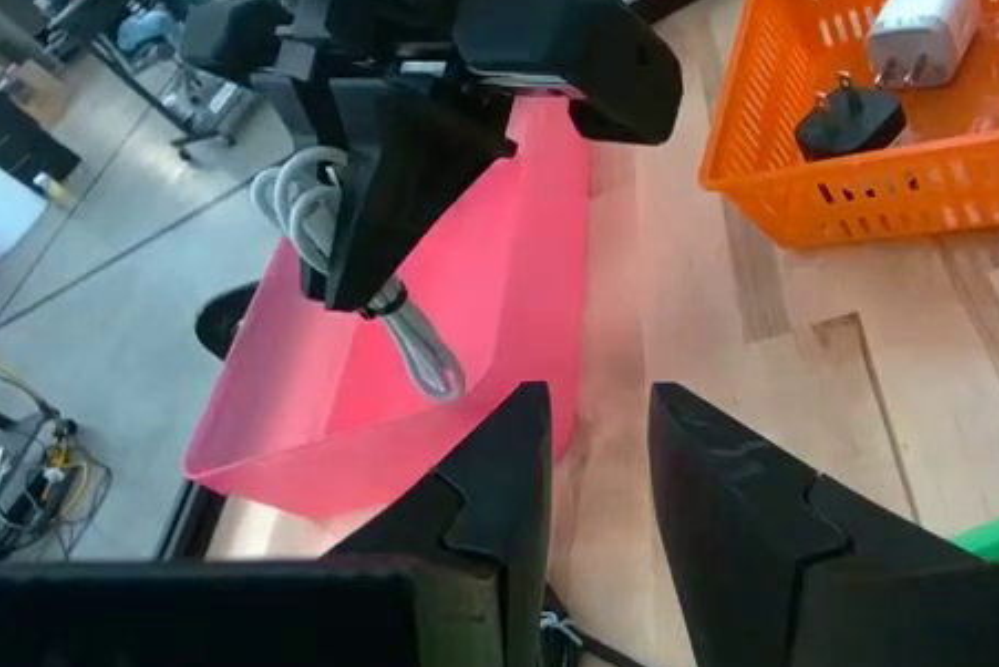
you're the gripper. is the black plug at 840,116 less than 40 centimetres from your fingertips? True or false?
true
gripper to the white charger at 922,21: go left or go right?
right
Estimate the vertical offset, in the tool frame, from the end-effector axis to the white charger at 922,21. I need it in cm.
up by 5.9 centimetres
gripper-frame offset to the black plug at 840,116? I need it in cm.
right by 10.5 centimetres; up by 2.4 centimetres; forward by 18.1 centimetres
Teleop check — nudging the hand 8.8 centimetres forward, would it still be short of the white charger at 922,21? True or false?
true
